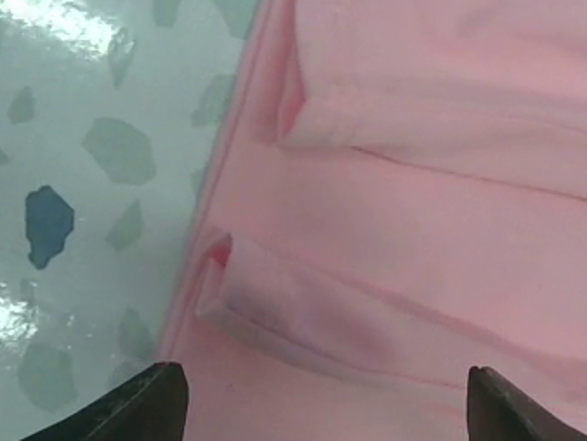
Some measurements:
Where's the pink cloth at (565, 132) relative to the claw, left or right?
right
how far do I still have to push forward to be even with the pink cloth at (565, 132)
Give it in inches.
3.7 inches
